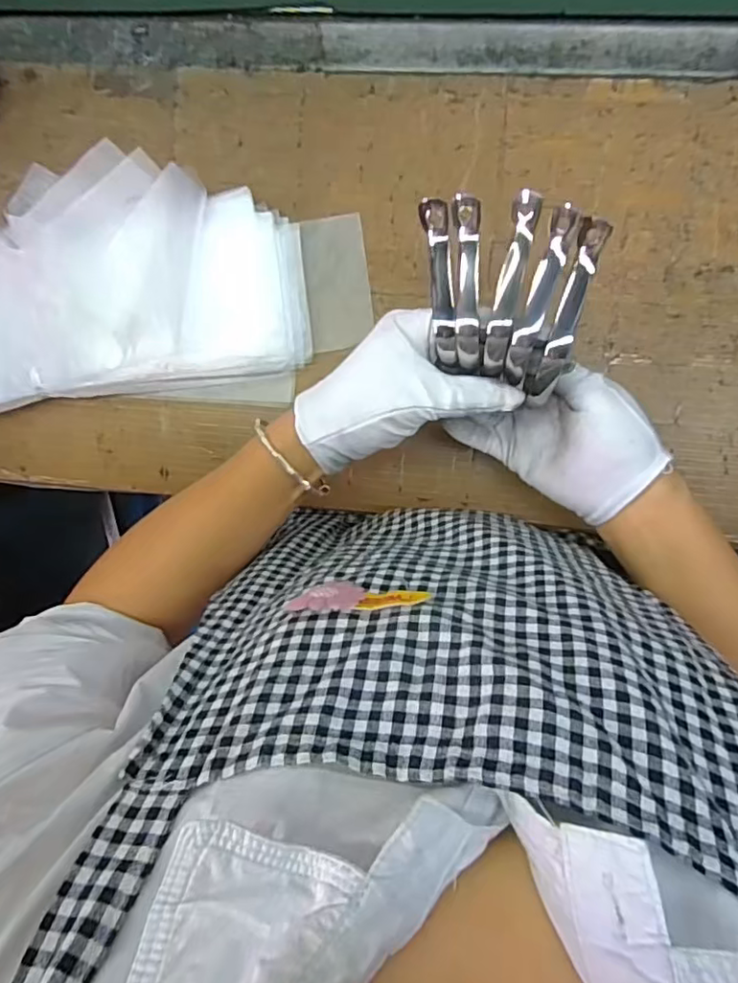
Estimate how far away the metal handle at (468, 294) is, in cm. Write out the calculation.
Endpoints: (465, 193), (465, 372)
Real span ≈ 9.8 cm
Apparent span = 372 − 193 = 179 px
Focal length ≈ 590 px
Distance from the camera = focal length × real span / apparent span = 590 × 9.8 / 179 = 32.3 cm
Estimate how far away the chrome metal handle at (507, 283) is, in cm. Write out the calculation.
Endpoints: (531, 190), (488, 377)
Real span ≈ 10.3 cm
Apparent span = √((531 − 488)² + (377 − 190)²) = 192 px
Distance from the camera = focal length × real span / apparent span = 590 × 10.3 / 192 = 31.7 cm
